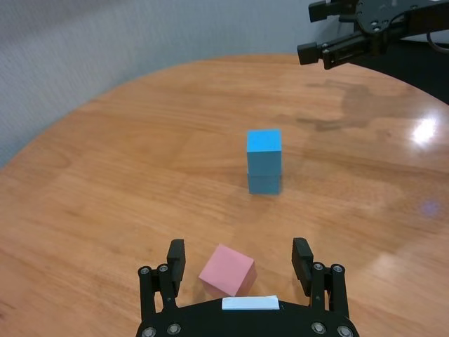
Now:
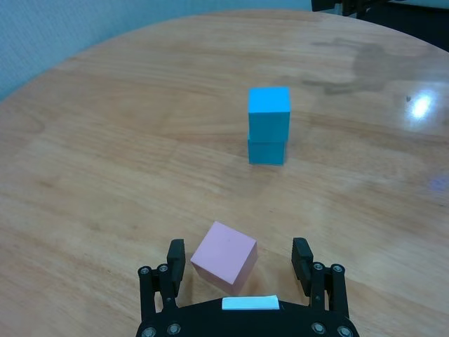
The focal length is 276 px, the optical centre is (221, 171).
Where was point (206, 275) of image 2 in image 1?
[212, 290]
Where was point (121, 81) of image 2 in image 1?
[137, 121]
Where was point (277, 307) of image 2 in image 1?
on the gripper
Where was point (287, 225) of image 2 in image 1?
[283, 247]
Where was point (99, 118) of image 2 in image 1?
[118, 154]
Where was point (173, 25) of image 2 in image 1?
[182, 69]
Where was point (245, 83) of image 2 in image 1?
[246, 122]
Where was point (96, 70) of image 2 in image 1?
[115, 111]
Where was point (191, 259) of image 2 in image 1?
[199, 276]
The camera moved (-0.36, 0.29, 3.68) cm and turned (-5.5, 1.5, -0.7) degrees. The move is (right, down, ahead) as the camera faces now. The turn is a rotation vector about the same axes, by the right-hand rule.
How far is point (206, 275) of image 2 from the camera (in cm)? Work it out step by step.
In image 1: (212, 290)
Lens distortion: small
Corrected for the turn = (212, 290) rotated by (5.5, -1.5, 0.7) degrees = (204, 260)
Shift in y = 260 - 275 = -15 px
Pixels from centre = 260 - 171 = 89 px
Depth = (focal length * move down - pixels from centre * move ahead) / shift = (276 * 0.29 - 89 * 3.68) / (-15) = (80.04 - 327.52) / (-15) = -247.48 / (-15) = 16.5 cm
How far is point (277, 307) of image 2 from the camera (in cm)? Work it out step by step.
In image 1: it moves with the camera, so can't triangulate
Depth by eye: about 10.3 cm
